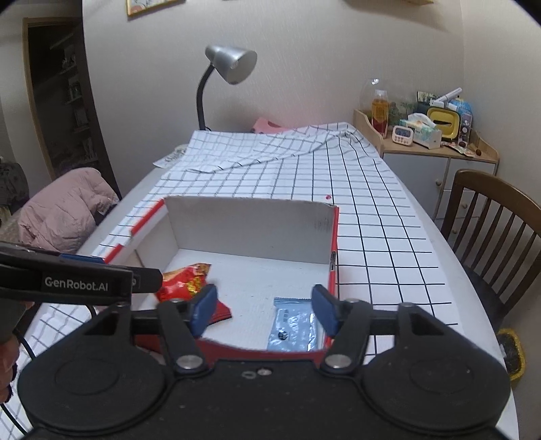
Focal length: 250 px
distance camera the silver desk lamp at (x=227, y=74)
[millimeters] -> 670 millimetres
Would you say the spot at pixel (x=273, y=314) or the spot at pixel (x=178, y=151) is farther from the camera? -> the spot at pixel (x=178, y=151)
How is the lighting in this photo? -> Bright and fairly even.
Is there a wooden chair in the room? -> Yes, on the right.
I want to know how far the pink jacket at (x=64, y=206) is from the camera. [millimeters] -> 793 millimetres
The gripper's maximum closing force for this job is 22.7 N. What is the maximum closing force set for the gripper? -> The maximum closing force is 22.7 N.
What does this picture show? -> A black gripper is held over a table with a red-edged white box containing two packets, with a lamp, chair and cabinet around it.
Give me the direct distance from the silver desk lamp at (x=227, y=74) to the pink jacket at (x=64, y=206). [millimeters] -> 821 millimetres
